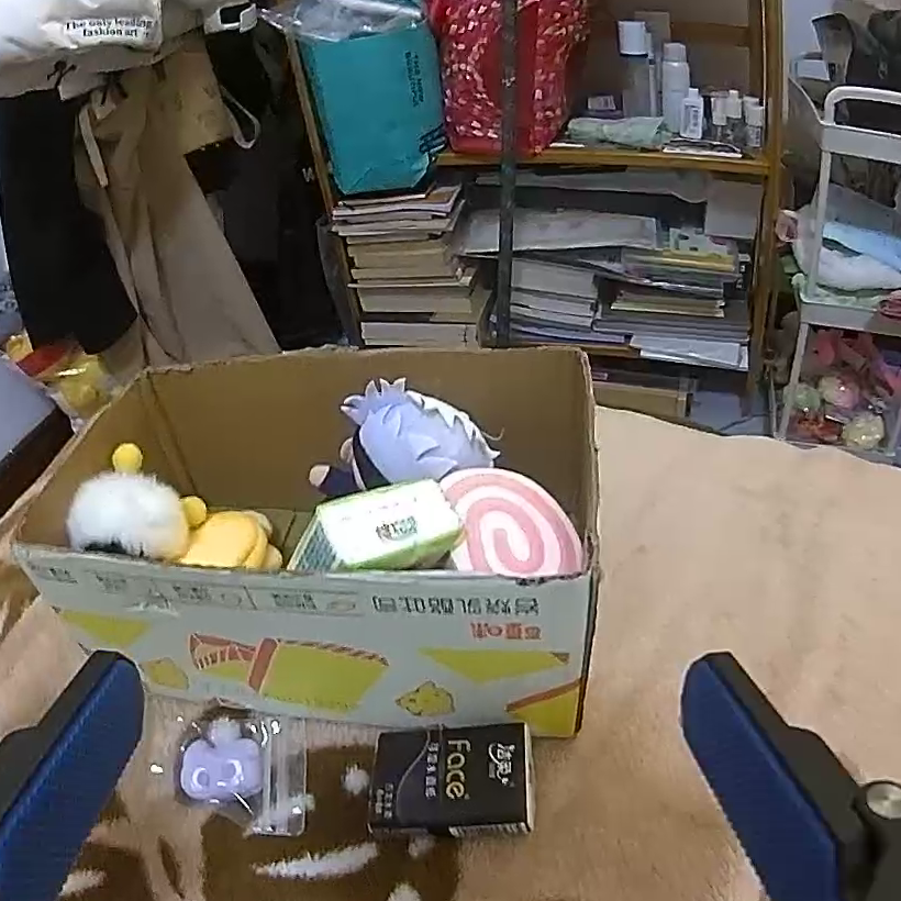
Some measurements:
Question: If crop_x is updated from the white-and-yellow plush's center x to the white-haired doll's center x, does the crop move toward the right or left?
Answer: right

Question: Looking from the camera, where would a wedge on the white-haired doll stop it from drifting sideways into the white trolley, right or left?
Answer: right

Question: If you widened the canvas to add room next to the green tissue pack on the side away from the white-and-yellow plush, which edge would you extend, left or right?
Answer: right

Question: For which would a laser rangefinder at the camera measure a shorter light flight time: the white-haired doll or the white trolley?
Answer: the white-haired doll

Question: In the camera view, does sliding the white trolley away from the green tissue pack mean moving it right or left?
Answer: right

